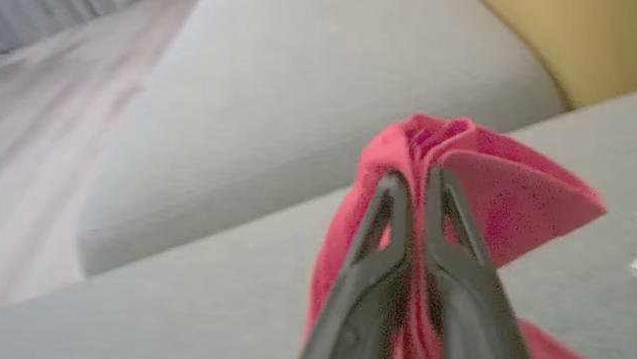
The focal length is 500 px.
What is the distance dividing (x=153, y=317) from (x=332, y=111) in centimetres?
26.5

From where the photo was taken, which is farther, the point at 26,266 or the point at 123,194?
the point at 26,266

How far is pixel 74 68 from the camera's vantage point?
262.5 cm

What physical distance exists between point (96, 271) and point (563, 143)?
47.1cm

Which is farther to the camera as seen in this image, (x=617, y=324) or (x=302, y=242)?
(x=302, y=242)

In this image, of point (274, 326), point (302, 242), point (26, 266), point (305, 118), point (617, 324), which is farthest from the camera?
point (26, 266)

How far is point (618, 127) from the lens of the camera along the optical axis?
0.312 metres

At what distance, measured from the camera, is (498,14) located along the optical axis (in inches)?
25.60

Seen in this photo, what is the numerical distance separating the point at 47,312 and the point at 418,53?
40.7 centimetres

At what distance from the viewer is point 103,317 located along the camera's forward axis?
1.197 ft

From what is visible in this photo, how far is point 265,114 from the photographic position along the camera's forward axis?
560 millimetres

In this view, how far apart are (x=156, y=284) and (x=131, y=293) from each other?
18mm

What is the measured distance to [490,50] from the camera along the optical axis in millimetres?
516

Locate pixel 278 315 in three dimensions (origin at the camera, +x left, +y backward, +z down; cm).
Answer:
(2.1, -29.0, 7.5)

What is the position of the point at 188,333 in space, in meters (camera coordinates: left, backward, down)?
(0.072, -0.310, 0.087)

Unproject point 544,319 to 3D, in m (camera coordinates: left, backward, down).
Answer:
(-0.102, -0.217, 0.064)

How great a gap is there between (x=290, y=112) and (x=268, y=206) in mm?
105

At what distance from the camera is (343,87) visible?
21.22 inches

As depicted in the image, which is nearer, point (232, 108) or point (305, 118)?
point (305, 118)

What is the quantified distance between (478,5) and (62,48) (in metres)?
3.077

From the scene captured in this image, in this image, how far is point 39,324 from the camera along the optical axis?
0.396m

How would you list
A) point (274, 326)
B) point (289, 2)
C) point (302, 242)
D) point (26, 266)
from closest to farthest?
point (274, 326), point (302, 242), point (289, 2), point (26, 266)

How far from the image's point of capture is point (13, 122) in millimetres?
2260
